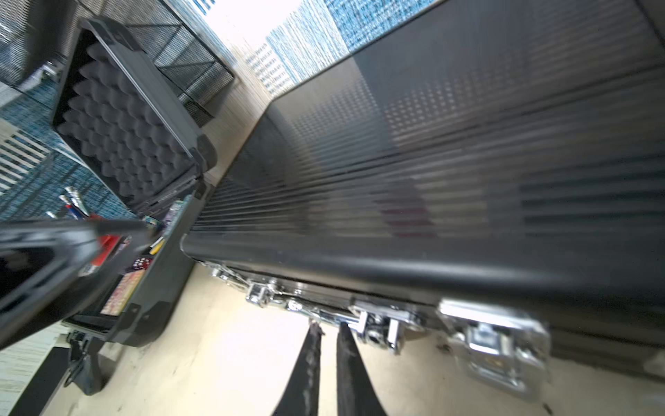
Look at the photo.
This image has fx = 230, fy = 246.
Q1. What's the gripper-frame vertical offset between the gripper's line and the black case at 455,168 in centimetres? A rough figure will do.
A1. up 6 centimeters

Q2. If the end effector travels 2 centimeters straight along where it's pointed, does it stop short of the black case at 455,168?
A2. yes

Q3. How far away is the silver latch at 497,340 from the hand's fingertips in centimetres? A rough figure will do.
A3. 6 centimeters

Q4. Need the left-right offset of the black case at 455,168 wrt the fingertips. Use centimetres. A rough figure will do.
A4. right 5 centimeters

